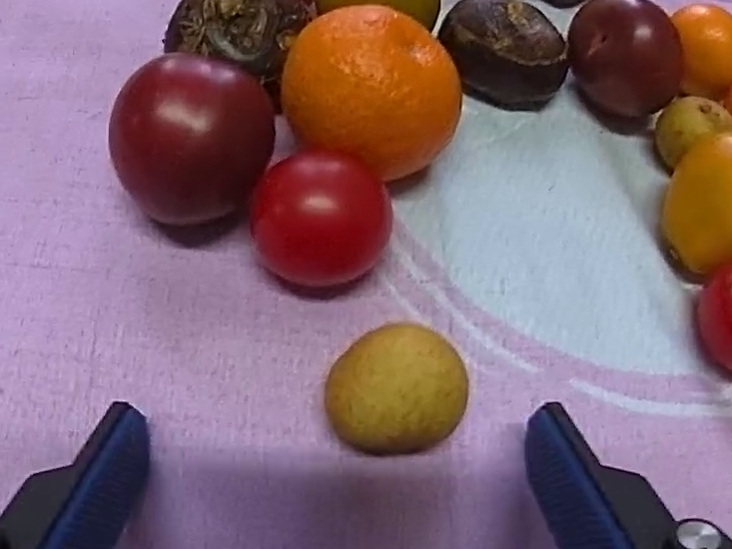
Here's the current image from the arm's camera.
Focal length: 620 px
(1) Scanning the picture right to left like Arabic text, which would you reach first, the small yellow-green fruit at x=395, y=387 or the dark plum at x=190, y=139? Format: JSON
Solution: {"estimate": "the small yellow-green fruit"}
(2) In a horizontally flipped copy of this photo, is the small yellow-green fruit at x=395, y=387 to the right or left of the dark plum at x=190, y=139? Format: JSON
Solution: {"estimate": "left"}
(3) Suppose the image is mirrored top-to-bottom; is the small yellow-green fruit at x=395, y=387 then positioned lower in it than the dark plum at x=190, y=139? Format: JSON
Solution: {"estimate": "no"}
